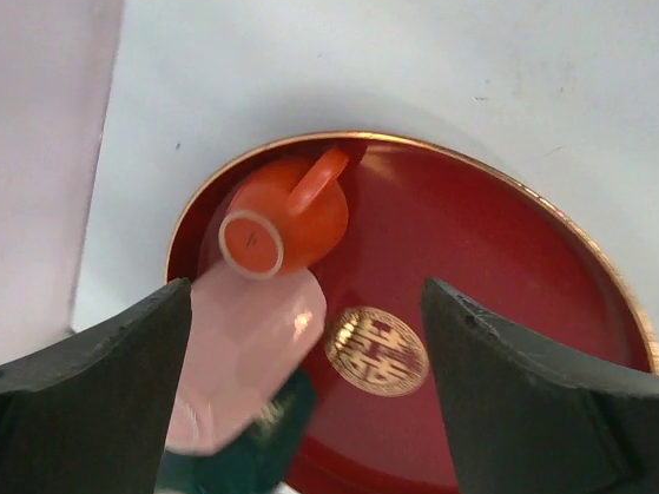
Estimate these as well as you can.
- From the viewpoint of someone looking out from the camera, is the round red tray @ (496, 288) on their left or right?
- right
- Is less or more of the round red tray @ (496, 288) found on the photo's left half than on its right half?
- less
